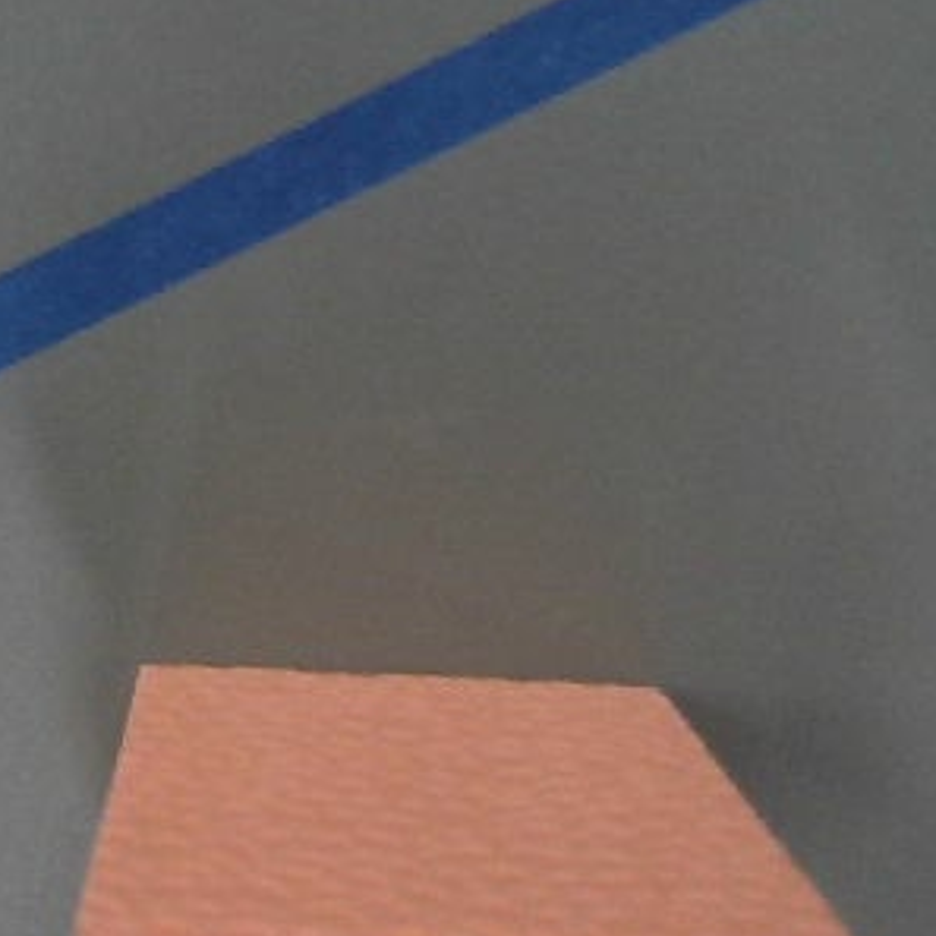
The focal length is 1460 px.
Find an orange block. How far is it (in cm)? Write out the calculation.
Location: (332, 849)
Opposite edges: (99, 844), (773, 844)
Size in pixels = 773 - 99 = 674 px
Real size ≈ 5.9 cm
Distance from the camera = focal length × real size / size in pixels = 1460 × 5.9 / 674 = 12.8 cm
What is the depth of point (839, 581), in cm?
17.1
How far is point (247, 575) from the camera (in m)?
0.17
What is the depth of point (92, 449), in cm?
16.9
